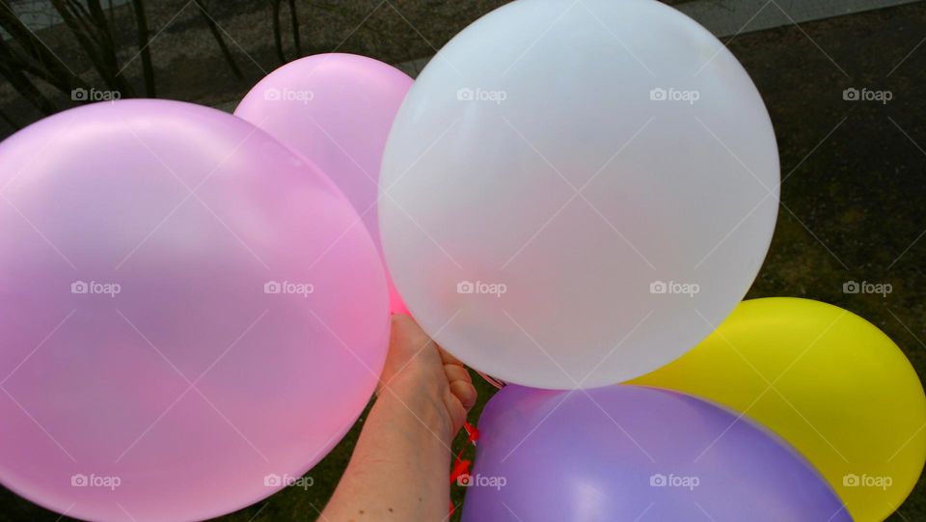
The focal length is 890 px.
Measured point to point, the spot at pixel column 535, row 87 and the pink balloon at column 335, row 123 are 11 inches apart.
The camera sees the pink balloon at column 335, row 123 at a depth of 34 inches.
The distance from the camera to the spot at pixel column 535, row 87 is 25 inches.
The spot at pixel column 612, row 165 and the spot at pixel column 651, row 106 are 2 inches apart.
